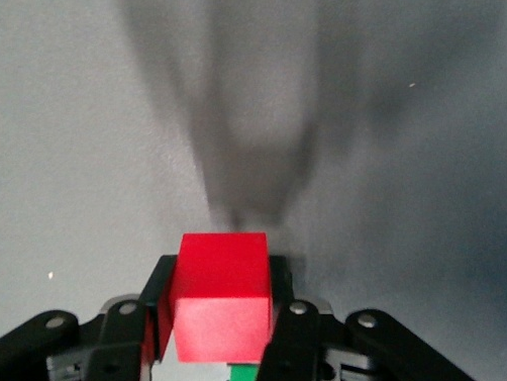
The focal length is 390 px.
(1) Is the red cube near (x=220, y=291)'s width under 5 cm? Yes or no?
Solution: yes
